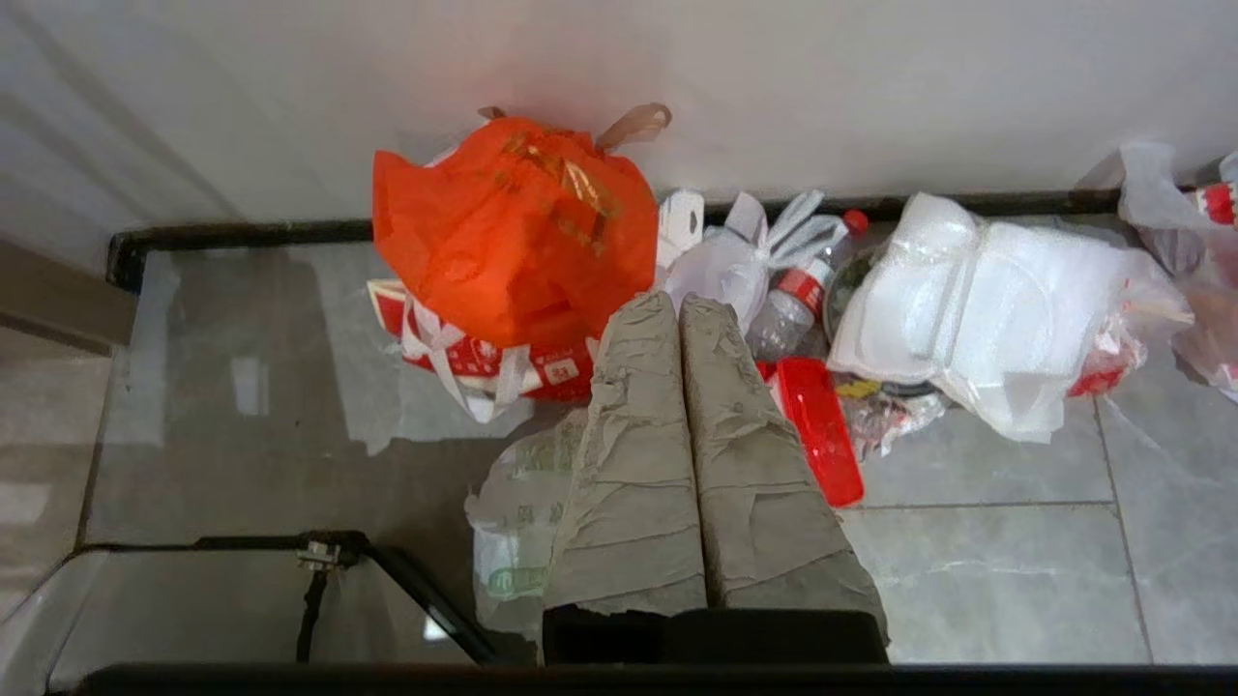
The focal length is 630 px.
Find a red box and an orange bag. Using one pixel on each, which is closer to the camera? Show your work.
Red box: at (822, 434), depth ≈ 67.6 cm
Orange bag: at (512, 223), depth ≈ 50.0 cm
Comparison: 50.0 < 67.6
Closer to the camera: orange bag
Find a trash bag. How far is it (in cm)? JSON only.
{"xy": [516, 522], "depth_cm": 56.5}
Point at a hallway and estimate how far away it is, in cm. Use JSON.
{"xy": [966, 581], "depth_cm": 68.5}
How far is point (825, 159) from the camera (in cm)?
67.3
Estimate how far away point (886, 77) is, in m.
0.547
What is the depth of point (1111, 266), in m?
0.622
